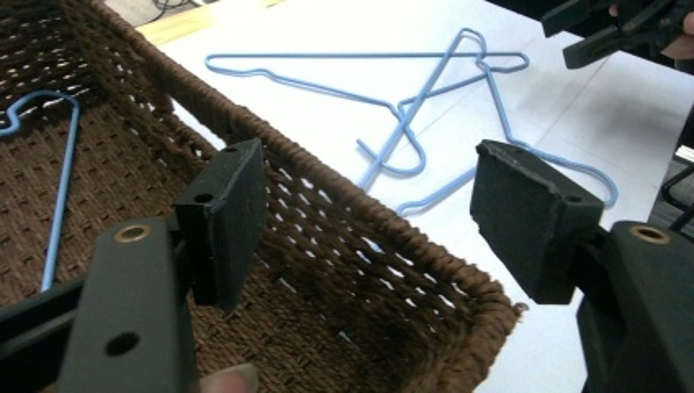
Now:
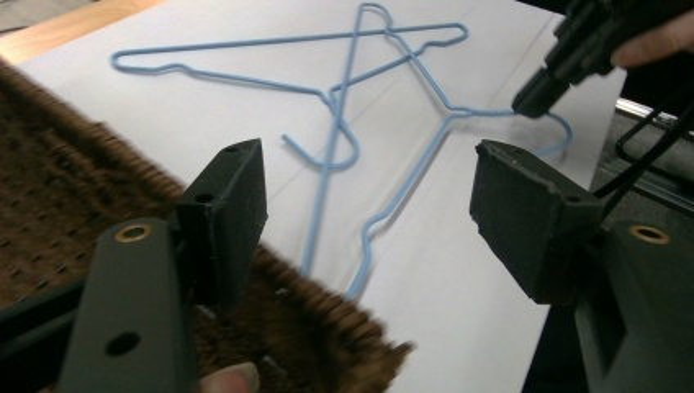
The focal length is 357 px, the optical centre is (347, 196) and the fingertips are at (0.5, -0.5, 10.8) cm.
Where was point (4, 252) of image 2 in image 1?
[118, 215]
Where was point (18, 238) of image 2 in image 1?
[131, 204]
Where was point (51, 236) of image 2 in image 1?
[157, 206]
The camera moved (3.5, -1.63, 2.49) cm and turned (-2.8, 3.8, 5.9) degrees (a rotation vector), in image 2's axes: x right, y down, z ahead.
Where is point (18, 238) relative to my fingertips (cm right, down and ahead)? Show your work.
In image 1: (131, 204)
Lens distortion: small
Corrected for the turn = (131, 204) rotated by (2.8, -3.8, -5.9) degrees = (99, 211)
Shift in x = 99 - 18 = 81 px
Pixels from centre = 99 - 347 = -248 px
Depth = (focal length · move right - pixels from centre · move ahead) / shift = (357 · 3.5 - (-248) · 2.49) / 81 = (1249.5 - (-617.52)) / 81 = 1867.02 / 81 = 23.0 cm
Right of the camera ≈ -21.4 cm
Down from the camera ≈ 2.7 cm
Offset = (right, down, depth) - fingertips = (-21.4, 2.7, 23.0) - (0.5, -0.5, 10.8) = (-21.9, 3.2, 12.2) cm
Between the fingers? no
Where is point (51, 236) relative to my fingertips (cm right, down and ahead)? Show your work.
In image 1: (157, 206)
Lens distortion: small
Corrected for the turn = (157, 206) rotated by (2.8, -3.8, -5.9) degrees = (127, 210)
Shift in x = 127 - 51 = 76 px
Pixels from centre = 127 - 347 = -220 px
Depth = (focal length · move right - pixels from centre · move ahead) / shift = (357 · 3.5 - (-220) · 2.49) / 76 = (1249.5 - (-547.8)) / 76 = 1797.3 / 76 = 23.6 cm
Right of the camera ≈ -19.8 cm
Down from the camera ≈ 2.7 cm
Offset = (right, down, depth) - fingertips = (-19.8, 2.7, 23.6) - (0.5, -0.5, 10.8) = (-20.3, 3.2, 12.8) cm
Between the fingers? no
